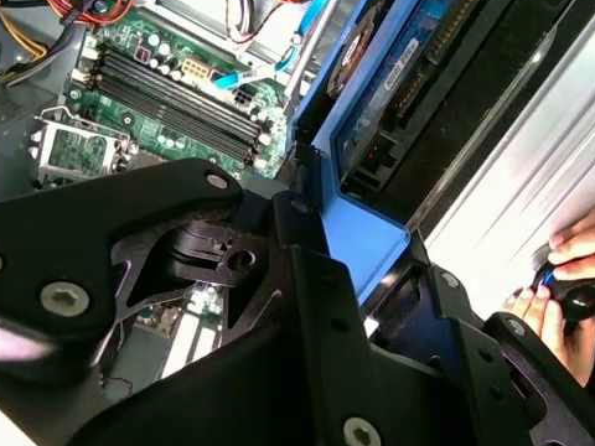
The real-world distance between the disk near (420, 53) and the surface at (130, 145) is approximately 33.9 centimeters.
In camera coordinates, the disk near (420, 53) has a depth of 11.9 centimeters.
Looking through the camera, the surface at (130, 145) is about 41.3 centimeters away.
The distance from the camera to the surface at (1, 276) is 6.5 centimeters.
The z-distance from the camera to the surface at (560, 263) is 43.9 centimeters.
The range from the camera to the surface at (392, 207) is 13.3 centimeters.
